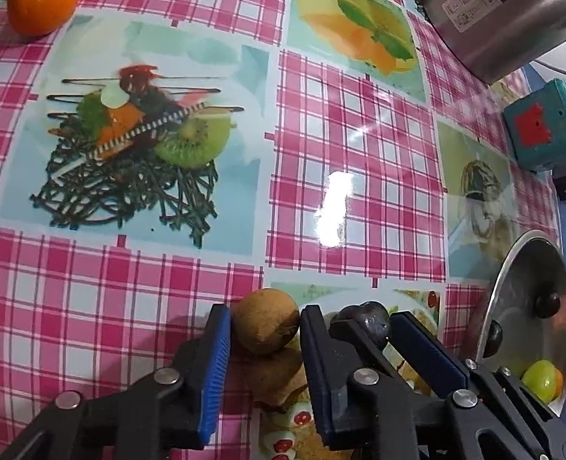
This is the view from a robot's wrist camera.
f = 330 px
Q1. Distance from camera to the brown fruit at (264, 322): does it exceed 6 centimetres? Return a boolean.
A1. true

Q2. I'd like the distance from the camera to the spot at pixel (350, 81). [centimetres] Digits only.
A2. 18.7

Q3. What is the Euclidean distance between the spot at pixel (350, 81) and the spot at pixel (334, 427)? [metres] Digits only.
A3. 0.186

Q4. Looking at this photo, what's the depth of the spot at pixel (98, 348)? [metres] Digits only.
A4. 0.109

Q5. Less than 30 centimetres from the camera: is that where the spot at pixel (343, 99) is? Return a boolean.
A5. true

